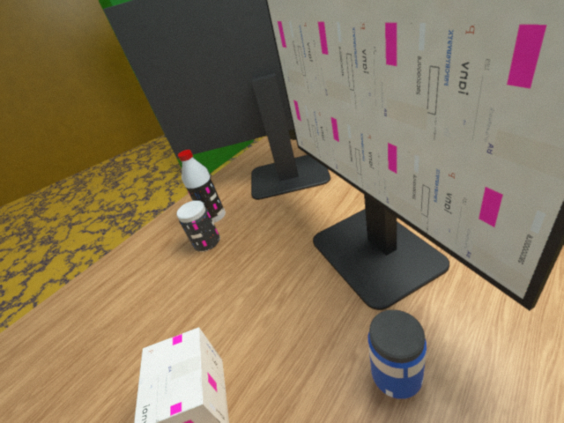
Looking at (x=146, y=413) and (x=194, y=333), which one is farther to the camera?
(x=194, y=333)

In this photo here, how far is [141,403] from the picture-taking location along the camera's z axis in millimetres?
370

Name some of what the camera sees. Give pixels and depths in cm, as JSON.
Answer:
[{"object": "monitor", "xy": [215, 82], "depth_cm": 71.2}, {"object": "jar", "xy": [198, 226], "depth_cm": 66.1}]

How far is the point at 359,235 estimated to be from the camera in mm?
624

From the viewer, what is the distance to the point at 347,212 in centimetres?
70.2

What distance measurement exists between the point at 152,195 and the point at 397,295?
7.364ft

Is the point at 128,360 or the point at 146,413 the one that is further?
the point at 128,360

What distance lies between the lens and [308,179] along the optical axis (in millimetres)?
829

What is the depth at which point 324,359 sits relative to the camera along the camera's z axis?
0.458m

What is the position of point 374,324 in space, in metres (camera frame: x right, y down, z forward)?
(0.111, 0.135, 0.367)

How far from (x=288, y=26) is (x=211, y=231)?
42.7cm

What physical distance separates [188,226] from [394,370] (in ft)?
1.554

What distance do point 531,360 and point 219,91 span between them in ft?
2.438

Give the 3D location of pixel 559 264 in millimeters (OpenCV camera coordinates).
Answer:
(440, 85, 489)

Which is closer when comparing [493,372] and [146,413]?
[146,413]

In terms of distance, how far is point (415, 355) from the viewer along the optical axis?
0.334 metres

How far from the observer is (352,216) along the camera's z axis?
674 millimetres

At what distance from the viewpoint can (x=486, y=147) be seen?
277 millimetres
